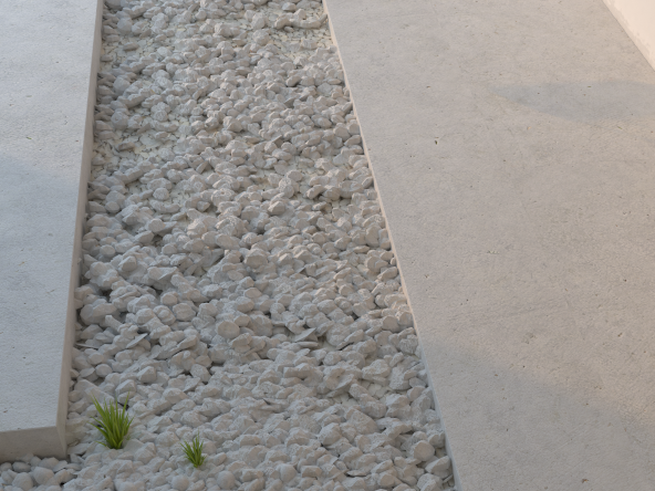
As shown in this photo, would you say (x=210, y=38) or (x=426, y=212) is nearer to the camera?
(x=426, y=212)

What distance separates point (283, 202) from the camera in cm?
285

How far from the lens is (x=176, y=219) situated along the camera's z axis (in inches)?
111

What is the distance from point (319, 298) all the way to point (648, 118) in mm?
1377

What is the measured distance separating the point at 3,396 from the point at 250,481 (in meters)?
0.57

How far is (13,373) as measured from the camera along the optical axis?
2201 millimetres

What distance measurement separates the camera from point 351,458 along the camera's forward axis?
209 centimetres

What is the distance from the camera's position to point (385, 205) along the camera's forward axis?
2800mm

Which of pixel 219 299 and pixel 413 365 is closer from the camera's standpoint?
pixel 413 365

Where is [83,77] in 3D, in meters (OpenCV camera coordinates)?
(-0.77, -0.53, 3.24)

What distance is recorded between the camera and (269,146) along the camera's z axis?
3.08 meters

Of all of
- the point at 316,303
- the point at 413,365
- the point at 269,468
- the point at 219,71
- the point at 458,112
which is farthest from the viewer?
the point at 219,71

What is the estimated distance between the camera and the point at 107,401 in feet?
7.34

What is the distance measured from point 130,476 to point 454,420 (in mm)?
714

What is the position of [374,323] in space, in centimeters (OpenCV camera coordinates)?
(12, 20, 245)

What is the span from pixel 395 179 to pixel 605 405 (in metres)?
1.01

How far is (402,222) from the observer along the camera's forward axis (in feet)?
8.97

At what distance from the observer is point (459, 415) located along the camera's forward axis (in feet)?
7.10

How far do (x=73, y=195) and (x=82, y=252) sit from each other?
0.17m

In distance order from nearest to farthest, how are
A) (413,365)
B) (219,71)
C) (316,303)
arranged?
(413,365), (316,303), (219,71)

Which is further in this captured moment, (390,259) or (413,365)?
(390,259)

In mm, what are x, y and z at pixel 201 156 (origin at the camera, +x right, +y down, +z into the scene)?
(-379, -267, 3045)

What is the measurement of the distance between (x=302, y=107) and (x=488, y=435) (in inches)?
59.1
